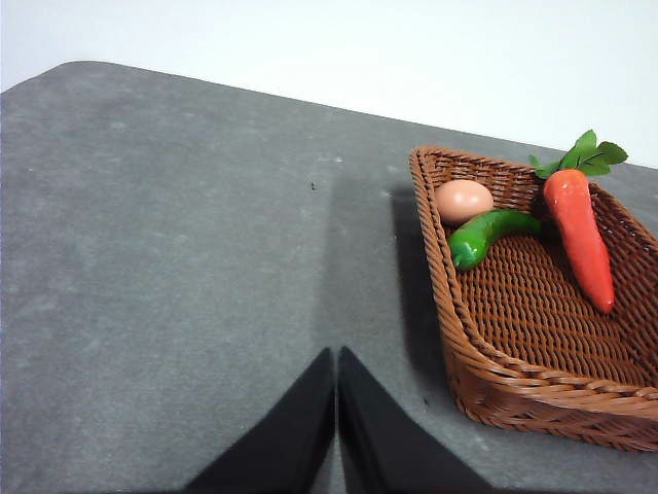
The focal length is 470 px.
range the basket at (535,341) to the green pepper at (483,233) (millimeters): 95
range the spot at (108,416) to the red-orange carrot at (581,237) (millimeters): 364
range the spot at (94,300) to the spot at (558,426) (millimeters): 278
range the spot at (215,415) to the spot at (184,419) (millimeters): 15
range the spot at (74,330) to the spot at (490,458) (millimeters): 239
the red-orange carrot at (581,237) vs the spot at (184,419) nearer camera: spot at (184,419)
